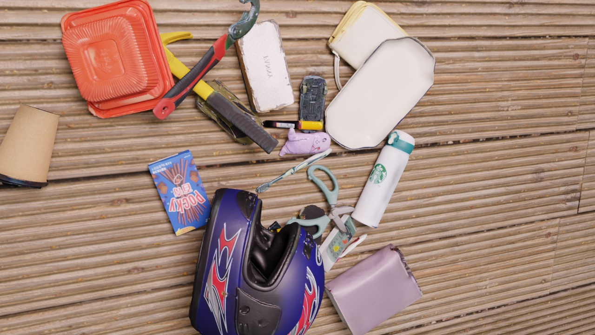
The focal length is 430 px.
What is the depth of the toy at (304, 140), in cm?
90.3
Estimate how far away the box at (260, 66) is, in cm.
83.7
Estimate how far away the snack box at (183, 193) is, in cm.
85.5
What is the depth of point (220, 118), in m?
0.82
